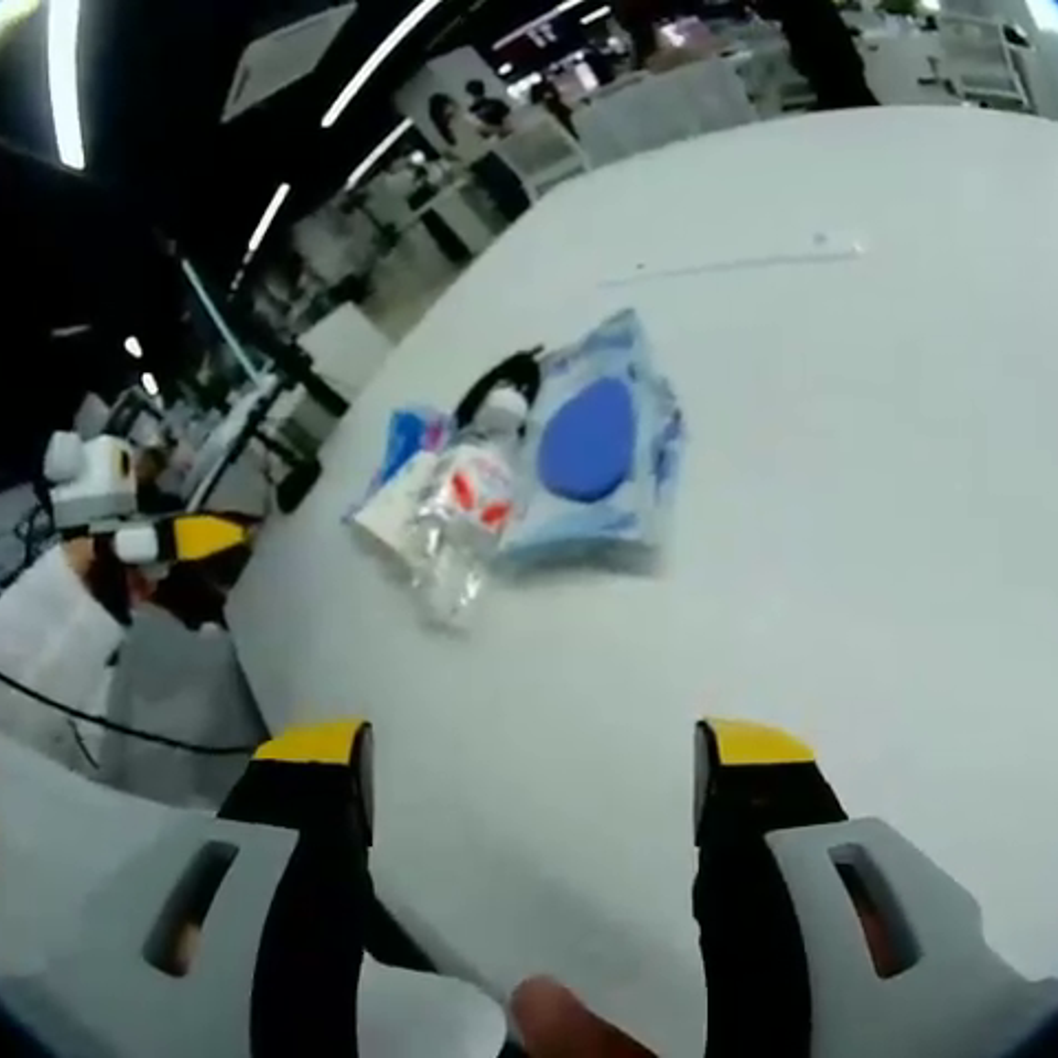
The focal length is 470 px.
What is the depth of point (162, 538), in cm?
25.5
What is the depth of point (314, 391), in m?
0.820
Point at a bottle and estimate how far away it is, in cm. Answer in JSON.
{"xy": [463, 512], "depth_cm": 29.6}
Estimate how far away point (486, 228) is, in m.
3.649
